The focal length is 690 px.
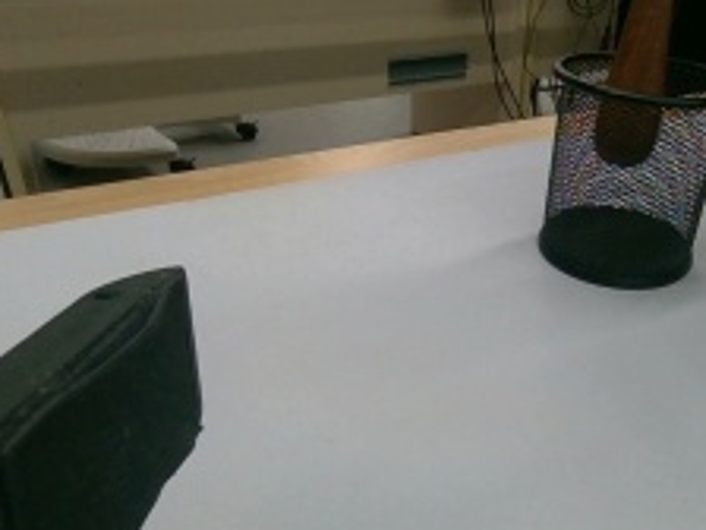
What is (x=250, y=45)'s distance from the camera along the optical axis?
142.0 centimetres

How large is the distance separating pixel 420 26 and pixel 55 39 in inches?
28.94

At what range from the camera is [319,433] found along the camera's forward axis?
0.823 ft

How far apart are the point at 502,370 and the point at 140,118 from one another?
1.275m

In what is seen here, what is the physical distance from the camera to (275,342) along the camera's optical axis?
0.300 m

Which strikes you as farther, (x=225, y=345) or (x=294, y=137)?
(x=294, y=137)

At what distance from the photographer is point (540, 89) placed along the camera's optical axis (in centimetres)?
171.2

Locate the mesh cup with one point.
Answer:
[638,181]

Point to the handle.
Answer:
[638, 20]

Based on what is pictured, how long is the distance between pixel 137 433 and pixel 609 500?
0.183 m

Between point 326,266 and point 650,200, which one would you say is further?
point 326,266

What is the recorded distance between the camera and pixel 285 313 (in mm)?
318

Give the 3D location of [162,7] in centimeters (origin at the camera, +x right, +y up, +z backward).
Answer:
(-35.0, 48.0, -132.3)

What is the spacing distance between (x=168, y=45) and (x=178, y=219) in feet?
3.495

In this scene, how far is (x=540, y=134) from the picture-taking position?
0.582 m

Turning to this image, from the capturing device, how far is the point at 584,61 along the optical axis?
33.8 centimetres

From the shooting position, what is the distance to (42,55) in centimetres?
129.1

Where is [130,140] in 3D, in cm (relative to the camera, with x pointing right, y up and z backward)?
(-58.2, 33.3, -191.2)

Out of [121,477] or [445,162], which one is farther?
[445,162]
